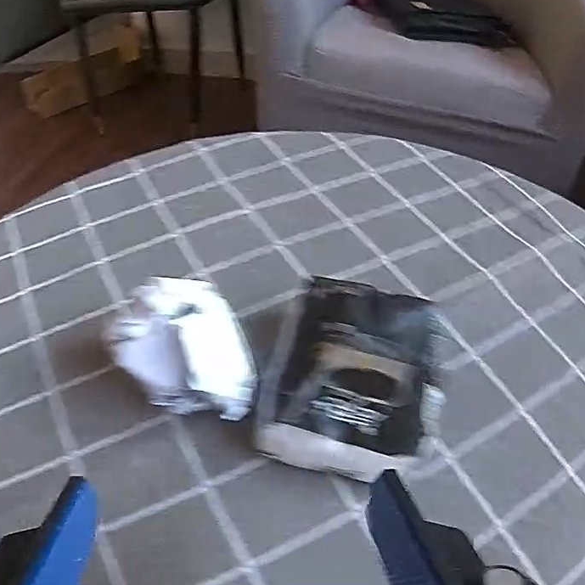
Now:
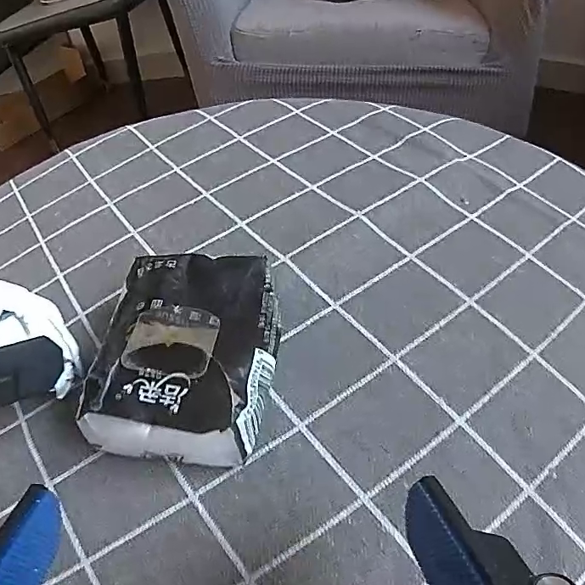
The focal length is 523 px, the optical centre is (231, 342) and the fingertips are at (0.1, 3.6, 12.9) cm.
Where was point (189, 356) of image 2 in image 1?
[382, 383]
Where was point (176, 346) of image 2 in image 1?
[369, 373]
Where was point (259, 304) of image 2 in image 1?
[423, 343]
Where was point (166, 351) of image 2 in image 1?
[359, 375]
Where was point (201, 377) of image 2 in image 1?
[402, 407]
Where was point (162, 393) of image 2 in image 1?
[358, 415]
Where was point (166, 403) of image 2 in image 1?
[361, 425]
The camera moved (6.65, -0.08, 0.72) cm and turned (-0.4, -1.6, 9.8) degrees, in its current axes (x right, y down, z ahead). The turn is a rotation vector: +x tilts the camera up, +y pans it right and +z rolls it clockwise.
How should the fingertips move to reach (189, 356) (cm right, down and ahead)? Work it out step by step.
In image 1: (382, 383)
Lens distortion: small
Corrected for the turn = (382, 383) rotated by (0.4, 1.6, -9.8) degrees = (402, 352)
Disparity in x = 402 - 189 = 213 px
Pixels from centre = 402 - 231 = 171 px
Depth = (focal length · move right - pixels from centre · move ahead) / disparity = (523 · 6.65 - 171 · 0.72) / 213 = (3477.95 - 123.12) / 213 = 3354.83 / 213 = 15.8 cm
Right of the camera = (x - centre x) · depth / focal length = (189 - 231) · 15.8 / 523 = -1.3 cm
Down from the camera = (y - centre y) · depth / focal length = (356 - 342) · 15.8 / 523 = 0.4 cm
Offset = (right, down, depth) - fingertips = (-1.3, 0.4, 15.8) - (0.1, 3.6, 12.9) = (-1.4, -3.2, 2.9) cm
Would the fingertips close on that exact spot? no
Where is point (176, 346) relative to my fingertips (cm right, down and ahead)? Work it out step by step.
In image 1: (369, 373)
Lens distortion: small
Corrected for the turn = (369, 373) rotated by (0.4, 1.6, -9.8) degrees = (388, 344)
Disparity in x = 388 - 176 = 212 px
Pixels from centre = 388 - 231 = 157 px
Depth = (focal length · move right - pixels from centre · move ahead) / disparity = (523 · 6.65 - 157 · 0.72) / 212 = (3477.95 - 113.04) / 212 = 3364.91 / 212 = 15.9 cm
Right of the camera = (x - centre x) · depth / focal length = (176 - 231) · 15.9 / 523 = -1.7 cm
Down from the camera = (y - centre y) · depth / focal length = (346 - 342) · 15.9 / 523 = 0.1 cm
Offset = (right, down, depth) - fingertips = (-1.7, 0.1, 15.9) - (0.1, 3.6, 12.9) = (-1.8, -3.5, 3.0) cm
Would the fingertips close on that exact spot? no
